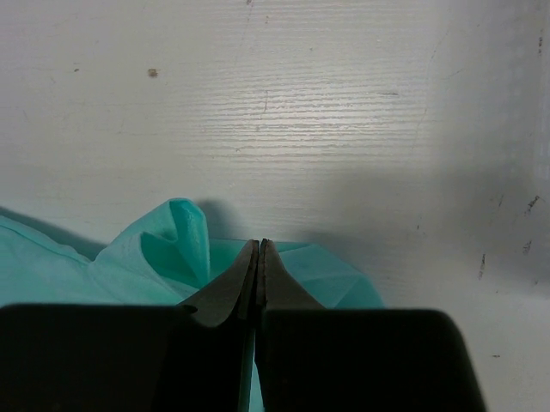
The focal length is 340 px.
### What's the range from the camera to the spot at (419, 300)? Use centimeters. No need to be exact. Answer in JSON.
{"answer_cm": 20}

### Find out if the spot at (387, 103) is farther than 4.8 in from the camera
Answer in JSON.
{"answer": true}

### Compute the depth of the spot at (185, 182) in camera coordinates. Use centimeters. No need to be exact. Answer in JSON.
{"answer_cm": 22}

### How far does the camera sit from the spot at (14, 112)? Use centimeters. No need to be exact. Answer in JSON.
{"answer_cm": 23}

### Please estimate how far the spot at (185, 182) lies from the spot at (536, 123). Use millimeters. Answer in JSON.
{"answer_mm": 201}

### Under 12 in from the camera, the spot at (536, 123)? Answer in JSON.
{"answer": true}

